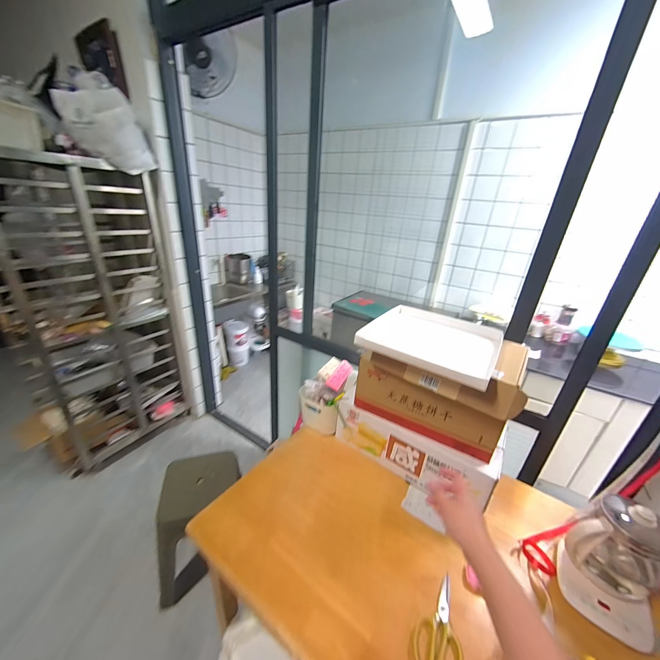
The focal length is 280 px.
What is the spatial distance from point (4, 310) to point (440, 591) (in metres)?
2.067

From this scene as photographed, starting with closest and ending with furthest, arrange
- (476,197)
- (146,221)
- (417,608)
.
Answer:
(417,608), (146,221), (476,197)

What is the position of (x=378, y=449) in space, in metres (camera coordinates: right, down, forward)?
(0.161, 0.399, 0.941)

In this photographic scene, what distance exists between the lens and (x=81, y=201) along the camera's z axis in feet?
3.955

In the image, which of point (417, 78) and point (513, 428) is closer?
point (513, 428)

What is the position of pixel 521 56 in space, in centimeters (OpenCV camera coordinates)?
(108.0, -154.3, 158.8)

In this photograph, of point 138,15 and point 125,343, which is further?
point 125,343

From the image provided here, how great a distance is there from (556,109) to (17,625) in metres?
3.409

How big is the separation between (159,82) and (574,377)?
2.074 m

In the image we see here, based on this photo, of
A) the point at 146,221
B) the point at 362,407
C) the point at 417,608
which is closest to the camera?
the point at 417,608

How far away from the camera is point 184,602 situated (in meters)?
1.146

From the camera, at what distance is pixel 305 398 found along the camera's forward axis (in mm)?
1045

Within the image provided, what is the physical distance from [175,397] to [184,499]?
3.561 feet

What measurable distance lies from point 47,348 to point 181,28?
164.6cm

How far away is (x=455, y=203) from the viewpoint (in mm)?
1988

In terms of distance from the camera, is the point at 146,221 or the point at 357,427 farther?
the point at 146,221

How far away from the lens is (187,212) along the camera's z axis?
156.7 cm

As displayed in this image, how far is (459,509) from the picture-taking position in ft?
1.384

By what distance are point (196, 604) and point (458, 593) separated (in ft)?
3.587

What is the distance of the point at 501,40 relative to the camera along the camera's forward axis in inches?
62.59

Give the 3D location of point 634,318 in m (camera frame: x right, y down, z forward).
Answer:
(1.805, -0.070, 1.668)

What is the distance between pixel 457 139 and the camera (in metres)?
1.866

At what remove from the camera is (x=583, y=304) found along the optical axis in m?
1.684
